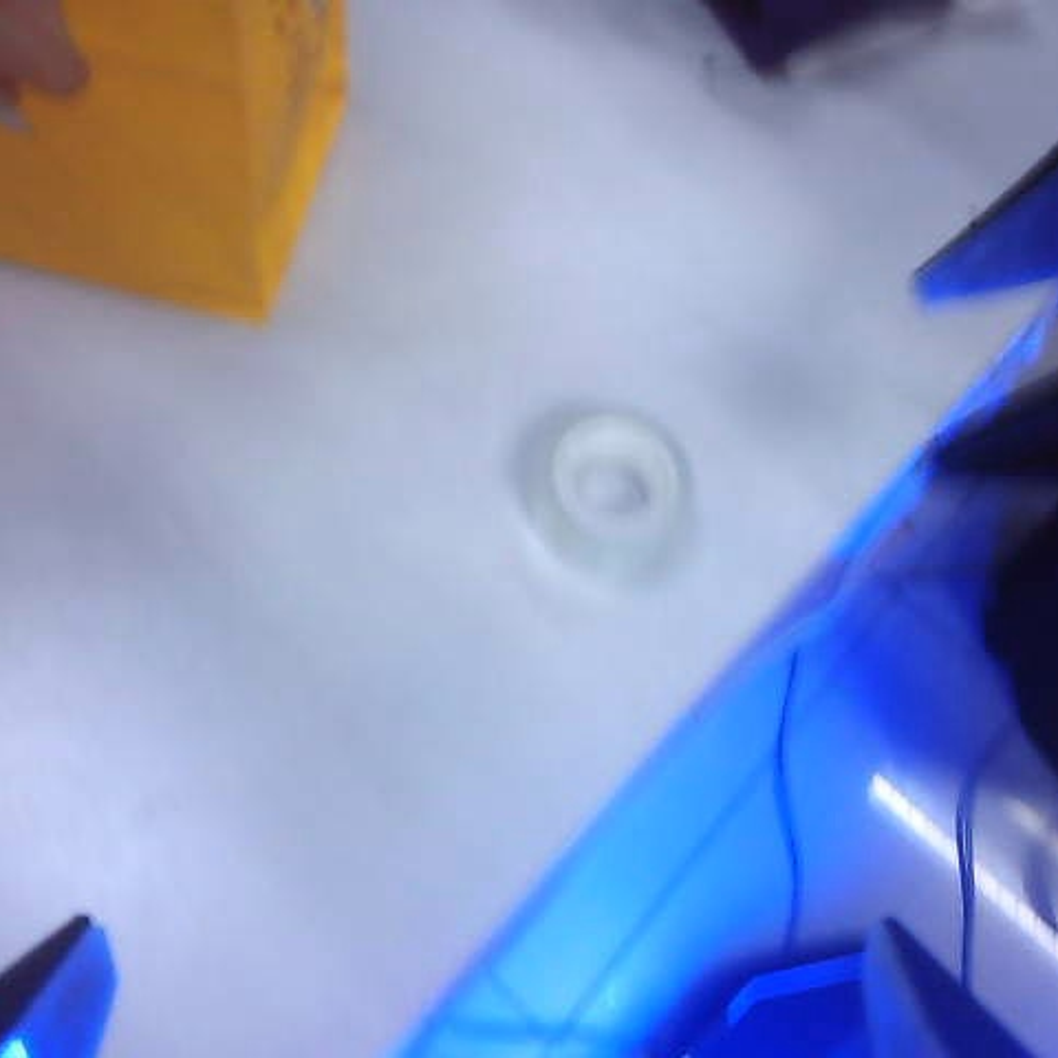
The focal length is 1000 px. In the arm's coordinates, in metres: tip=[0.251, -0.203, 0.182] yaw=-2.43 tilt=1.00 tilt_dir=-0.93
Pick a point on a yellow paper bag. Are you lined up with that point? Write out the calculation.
Yellow paper bag: pixel (133, 144)
Going straight down, the gripper lands at: (458, 1013)
Gap right in the picture ≈ -0.095 m
Gap up in the picture ≈ 0.186 m
Picture right, in the arm's axes = (cos(yaw), sin(yaw)) = (cos(-2.43), sin(-2.43)) = (-0.757, -0.653)
Picture up, in the arm's axes = (-sin(yaw), cos(yaw)) = (0.653, -0.757)
Move = gap right × picture right + gap up × picture up = -0.095 × (-0.757, -0.653) + 0.186 × (0.653, -0.757) = (0.193, -0.079) m
Goal = tip + move = (0.251, -0.203) + (0.193, -0.079) = (0.444, -0.282) m
Distance to move = √(0.193² + (-0.079)²) = 0.209 m
Lined up (within 0.02 m)? 0.209 ≥ 0.02, so no
